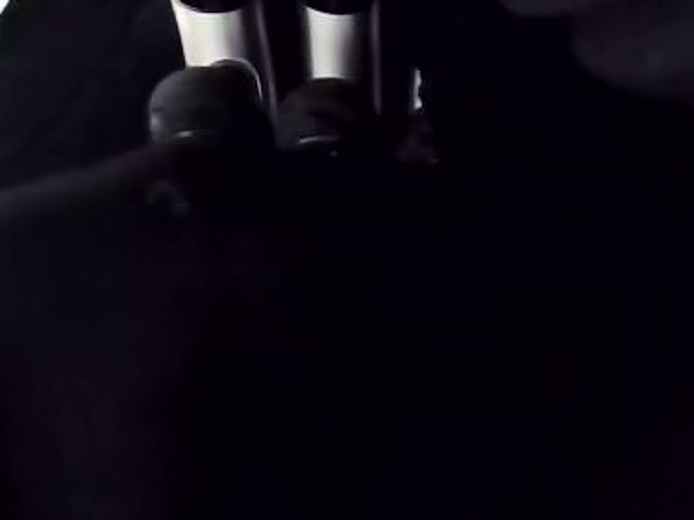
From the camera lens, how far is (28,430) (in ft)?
0.29

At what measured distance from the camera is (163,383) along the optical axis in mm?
74

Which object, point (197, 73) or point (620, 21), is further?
point (197, 73)

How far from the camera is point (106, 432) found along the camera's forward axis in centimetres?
8.7

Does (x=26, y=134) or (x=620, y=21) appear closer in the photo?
(x=620, y=21)

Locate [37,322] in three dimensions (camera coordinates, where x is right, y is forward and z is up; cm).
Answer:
(-4.3, 9.0, -0.9)

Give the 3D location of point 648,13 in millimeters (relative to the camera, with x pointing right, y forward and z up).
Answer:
(45, 76, 37)

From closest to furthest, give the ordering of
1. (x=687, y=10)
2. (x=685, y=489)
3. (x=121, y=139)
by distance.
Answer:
1. (x=685, y=489)
2. (x=687, y=10)
3. (x=121, y=139)

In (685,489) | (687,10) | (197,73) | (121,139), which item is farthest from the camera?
(121,139)

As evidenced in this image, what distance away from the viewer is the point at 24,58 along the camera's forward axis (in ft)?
0.51

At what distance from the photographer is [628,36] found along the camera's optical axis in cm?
8.0

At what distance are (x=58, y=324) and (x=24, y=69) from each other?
9.4 centimetres

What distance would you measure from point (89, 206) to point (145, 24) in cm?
10.3

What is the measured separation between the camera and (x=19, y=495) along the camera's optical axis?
8.8cm

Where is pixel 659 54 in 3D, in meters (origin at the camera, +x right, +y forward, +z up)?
(0.049, 0.079, 0.032)

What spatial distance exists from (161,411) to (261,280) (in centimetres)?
3.3

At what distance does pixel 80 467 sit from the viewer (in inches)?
3.40

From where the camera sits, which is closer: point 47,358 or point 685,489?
point 685,489

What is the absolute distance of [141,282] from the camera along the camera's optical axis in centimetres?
6.2

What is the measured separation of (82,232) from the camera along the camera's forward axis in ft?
0.23

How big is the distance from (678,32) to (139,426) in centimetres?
9.6

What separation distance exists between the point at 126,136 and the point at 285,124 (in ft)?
0.15
